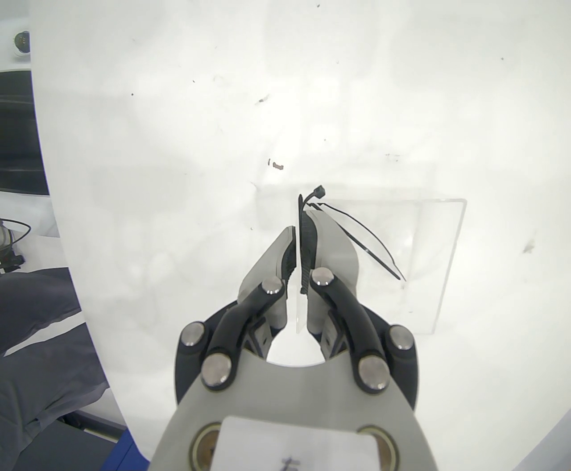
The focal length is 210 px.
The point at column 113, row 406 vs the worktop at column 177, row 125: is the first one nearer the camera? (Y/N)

N

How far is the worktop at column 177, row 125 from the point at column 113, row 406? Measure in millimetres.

2102mm

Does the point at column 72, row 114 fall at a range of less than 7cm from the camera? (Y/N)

N

